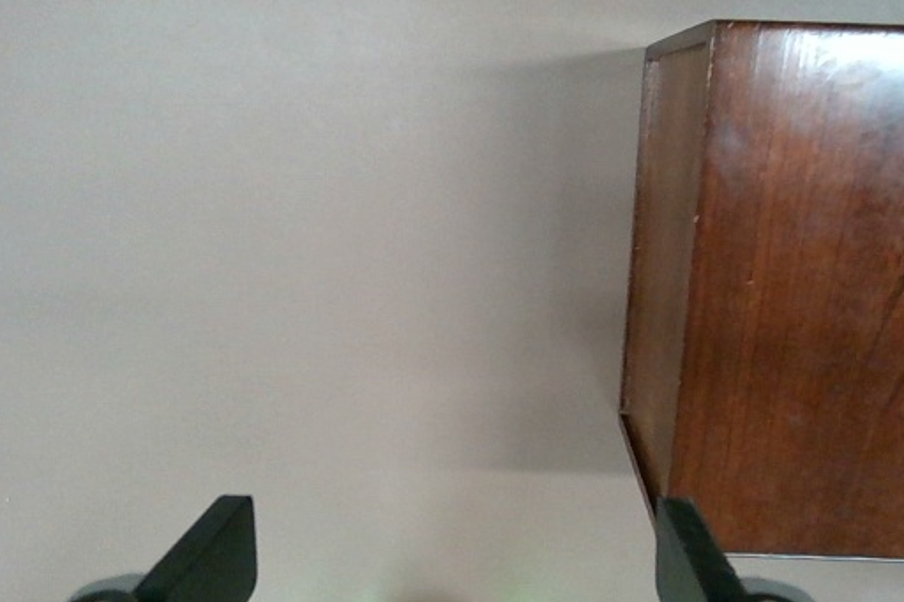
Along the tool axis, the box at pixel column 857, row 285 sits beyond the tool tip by 0.255 meters.
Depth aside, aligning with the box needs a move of 0.229 meters right and 0.034 meters up.
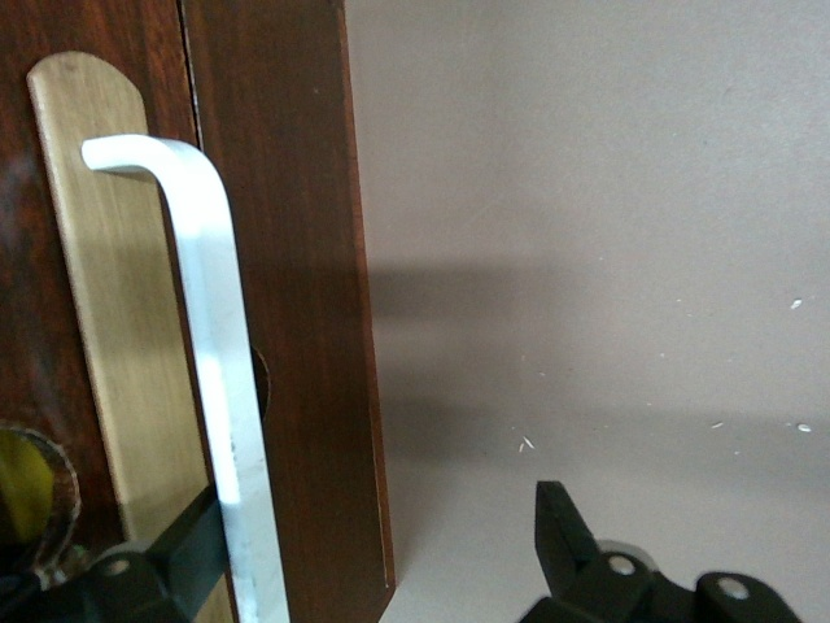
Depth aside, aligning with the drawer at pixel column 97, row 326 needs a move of 0.072 meters left and 0.063 meters up.
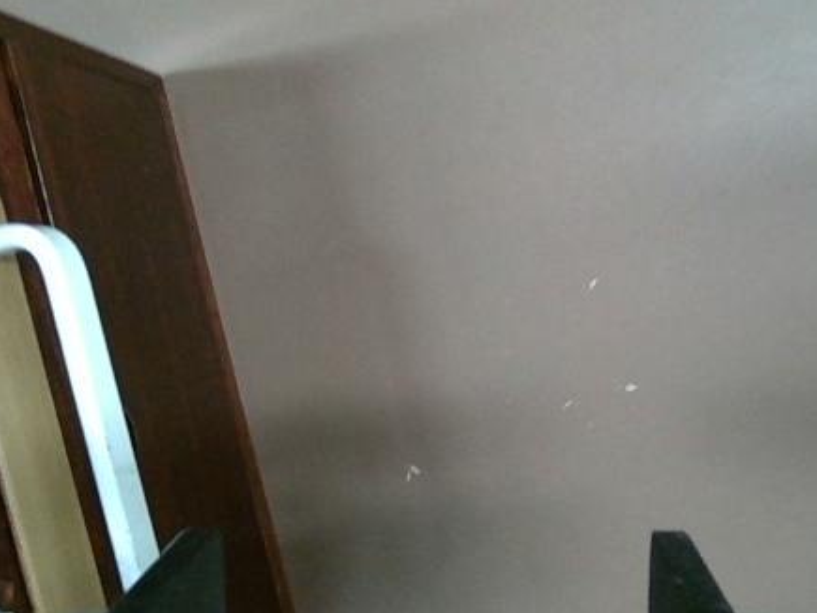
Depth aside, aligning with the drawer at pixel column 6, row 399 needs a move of 0.145 meters left and 0.021 meters up.
